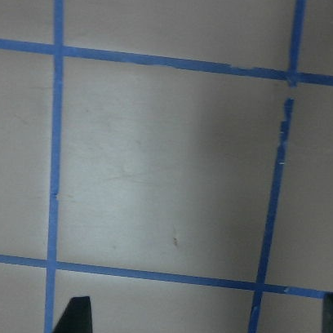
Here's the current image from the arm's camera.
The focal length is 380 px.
Camera distance of the surface at <156, 259>?
[1] 218 mm [2] 420 mm [3] 113 mm
=> [2]
how far between the surface at <152, 256> and the surface at <246, 278>
[1] 109 mm [2] 77 mm [3] 54 mm
=> [1]
Does the surface at <246, 278> sit beyond the 200 mm mark from the camera?
[1] No [2] Yes
=> [2]
From where this photo was taken, how far away is the surface at <73, 138>?
[1] 803 mm [2] 391 mm [3] 93 mm [4] 190 mm
=> [2]
Estimate the camera's range to the surface at <88, 235>.
[1] 192 mm [2] 415 mm
=> [2]
Could you work out the distance between the surface at <272, 147> and the surface at <88, 235>?
[1] 101 mm [2] 470 mm [3] 218 mm
=> [3]
Distance of the surface at <217, 274> from the lens?
[1] 870 mm [2] 422 mm
=> [2]
How far is the surface at <152, 256> from me, looking through this camera?
[1] 419 mm [2] 654 mm
=> [1]
